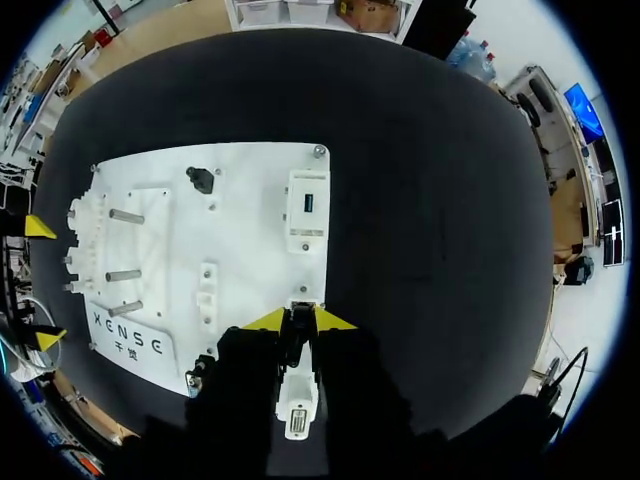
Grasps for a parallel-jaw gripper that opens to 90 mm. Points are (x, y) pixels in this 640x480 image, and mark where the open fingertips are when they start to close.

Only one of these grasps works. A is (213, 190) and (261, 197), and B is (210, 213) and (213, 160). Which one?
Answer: B

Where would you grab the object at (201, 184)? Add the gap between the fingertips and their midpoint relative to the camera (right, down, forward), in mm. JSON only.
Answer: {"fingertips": [[204, 202], [214, 170]], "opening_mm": 26, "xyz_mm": [-75, -37, 145]}

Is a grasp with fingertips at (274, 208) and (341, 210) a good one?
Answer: Yes

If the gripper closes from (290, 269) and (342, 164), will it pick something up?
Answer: Yes

